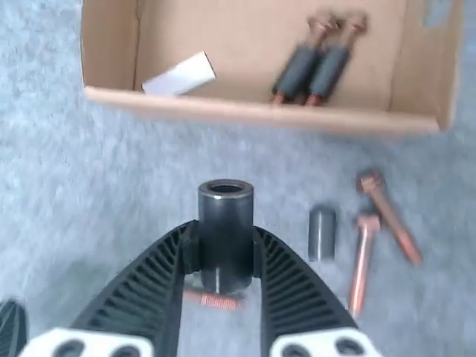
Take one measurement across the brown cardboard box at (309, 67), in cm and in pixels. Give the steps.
Actual size ~ 19.3 cm
Endpoints: (82, 67), (457, 67)
Apparent size = 457 - 82 = 375 px
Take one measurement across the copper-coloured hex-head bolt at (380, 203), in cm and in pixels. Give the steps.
Actual size ~ 6.9 cm
Endpoints: (365, 172), (407, 258)
Apparent size = sqrt((407 - 365)**2 + (258 - 172)**2) = 96 px
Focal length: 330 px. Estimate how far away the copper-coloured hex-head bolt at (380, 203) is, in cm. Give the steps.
Depth = focal length * actual size / apparent size = 330 * 6.9 / 96 = 23.7 cm
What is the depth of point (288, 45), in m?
0.23
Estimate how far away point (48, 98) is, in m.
0.25
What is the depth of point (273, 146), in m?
0.24
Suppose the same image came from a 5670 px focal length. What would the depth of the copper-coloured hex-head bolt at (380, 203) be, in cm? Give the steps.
Depth = focal length * actual size / apparent size = 5670 * 6.9 / 96 = 407.5 cm
